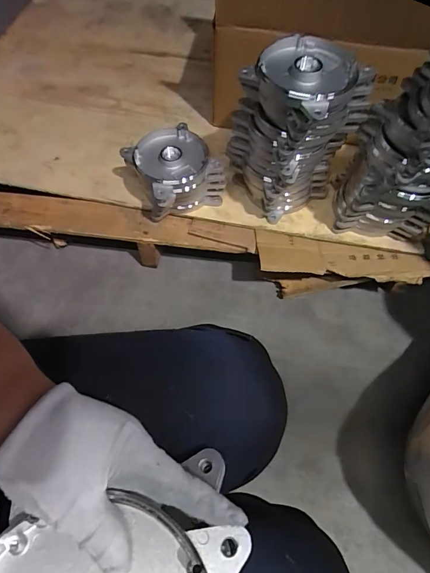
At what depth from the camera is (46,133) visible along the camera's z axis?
2.692 ft

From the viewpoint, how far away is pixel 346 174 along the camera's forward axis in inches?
28.36

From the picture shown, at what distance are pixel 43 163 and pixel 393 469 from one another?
0.881m

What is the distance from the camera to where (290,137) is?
1.738 feet

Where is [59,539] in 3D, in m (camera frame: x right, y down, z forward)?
(-0.090, 0.147, 0.211)

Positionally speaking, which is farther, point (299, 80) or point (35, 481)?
point (299, 80)

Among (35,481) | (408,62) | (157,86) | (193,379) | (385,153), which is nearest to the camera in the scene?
(35,481)

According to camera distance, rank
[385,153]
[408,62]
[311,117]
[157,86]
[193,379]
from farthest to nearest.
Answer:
[157,86]
[408,62]
[385,153]
[311,117]
[193,379]

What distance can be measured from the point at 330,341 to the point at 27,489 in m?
0.619

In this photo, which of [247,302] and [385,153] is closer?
[385,153]

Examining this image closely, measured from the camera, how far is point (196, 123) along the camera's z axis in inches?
32.00

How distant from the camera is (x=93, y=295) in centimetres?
76.9

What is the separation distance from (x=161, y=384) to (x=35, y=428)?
0.109m

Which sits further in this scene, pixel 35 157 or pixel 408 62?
pixel 35 157

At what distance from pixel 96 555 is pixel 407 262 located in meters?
0.667

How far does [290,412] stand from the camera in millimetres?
657

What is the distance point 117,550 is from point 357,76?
58.1cm

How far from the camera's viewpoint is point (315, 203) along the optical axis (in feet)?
2.454

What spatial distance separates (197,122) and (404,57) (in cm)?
41.1

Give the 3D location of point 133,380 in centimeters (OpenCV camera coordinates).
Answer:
(-6.2, 7.3, 28.2)

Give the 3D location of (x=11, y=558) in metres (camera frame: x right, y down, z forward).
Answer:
(-0.115, 0.153, 0.205)

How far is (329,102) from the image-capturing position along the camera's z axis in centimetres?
48.1

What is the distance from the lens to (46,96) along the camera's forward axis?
892mm
